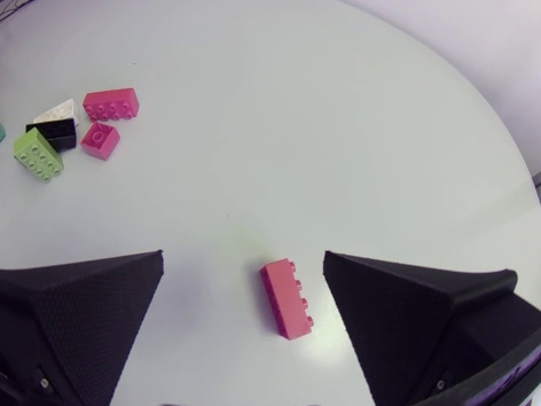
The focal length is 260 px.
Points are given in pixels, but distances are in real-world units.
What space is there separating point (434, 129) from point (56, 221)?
51.9cm

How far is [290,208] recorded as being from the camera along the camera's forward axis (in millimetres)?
251

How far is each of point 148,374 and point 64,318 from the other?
7.28 inches

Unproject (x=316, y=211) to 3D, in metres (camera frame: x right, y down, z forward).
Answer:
(0.046, 0.009, 0.254)

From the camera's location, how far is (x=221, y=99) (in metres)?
0.289

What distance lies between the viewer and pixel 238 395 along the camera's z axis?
17.9 cm

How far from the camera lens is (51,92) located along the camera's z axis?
0.258m

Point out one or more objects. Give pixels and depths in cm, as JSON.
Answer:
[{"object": "long red plastic brick", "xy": [284, 298], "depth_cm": 18.9}]

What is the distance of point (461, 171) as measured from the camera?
0.320 metres

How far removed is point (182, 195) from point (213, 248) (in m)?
0.059

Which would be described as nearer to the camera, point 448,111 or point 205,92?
point 205,92

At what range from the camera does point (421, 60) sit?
1.403 ft

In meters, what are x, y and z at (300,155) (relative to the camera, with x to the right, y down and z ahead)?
(0.033, -0.051, 0.276)

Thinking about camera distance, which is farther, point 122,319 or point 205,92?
point 205,92

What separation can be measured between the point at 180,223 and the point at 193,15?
378mm

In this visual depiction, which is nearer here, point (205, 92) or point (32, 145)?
point (32, 145)

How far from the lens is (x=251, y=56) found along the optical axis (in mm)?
328

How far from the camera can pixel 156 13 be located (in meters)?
0.355
